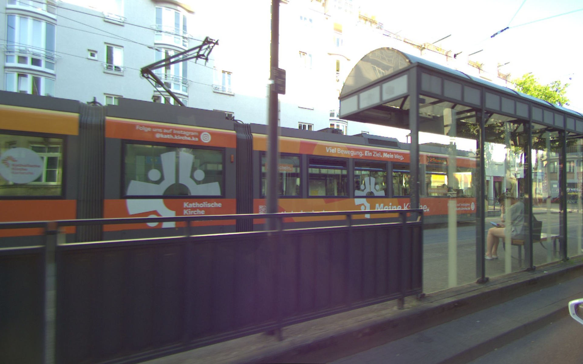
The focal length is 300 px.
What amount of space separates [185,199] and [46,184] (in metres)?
2.67

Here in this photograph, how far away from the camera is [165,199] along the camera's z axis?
6.99 metres

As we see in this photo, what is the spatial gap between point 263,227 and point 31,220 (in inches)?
193

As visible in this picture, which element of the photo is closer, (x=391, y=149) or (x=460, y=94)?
(x=460, y=94)

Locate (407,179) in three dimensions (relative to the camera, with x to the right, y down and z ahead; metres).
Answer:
(1.24, -0.05, 3.24)

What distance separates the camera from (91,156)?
6332 mm

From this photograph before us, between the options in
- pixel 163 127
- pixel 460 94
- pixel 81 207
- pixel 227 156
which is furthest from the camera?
pixel 227 156

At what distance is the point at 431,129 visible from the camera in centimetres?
556

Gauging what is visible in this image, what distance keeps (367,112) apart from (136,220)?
5376 mm

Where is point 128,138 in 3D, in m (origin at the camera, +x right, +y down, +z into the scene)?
(-3.67, -0.99, 6.65)

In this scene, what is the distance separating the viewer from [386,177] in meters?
10.7

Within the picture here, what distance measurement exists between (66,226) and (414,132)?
6653 mm

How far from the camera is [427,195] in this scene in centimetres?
1177

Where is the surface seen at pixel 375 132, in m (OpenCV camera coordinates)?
(2.97, -1.82, 10.83)

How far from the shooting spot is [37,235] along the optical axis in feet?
19.0

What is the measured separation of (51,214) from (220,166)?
3567mm

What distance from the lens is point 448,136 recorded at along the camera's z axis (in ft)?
12.1

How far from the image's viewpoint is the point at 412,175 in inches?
129

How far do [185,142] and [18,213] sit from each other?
3.37 meters

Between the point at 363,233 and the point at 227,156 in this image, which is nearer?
the point at 227,156

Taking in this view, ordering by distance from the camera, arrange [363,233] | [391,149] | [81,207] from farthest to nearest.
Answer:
1. [391,149]
2. [363,233]
3. [81,207]

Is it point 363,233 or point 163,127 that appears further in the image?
point 363,233

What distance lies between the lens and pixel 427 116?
5.47 meters
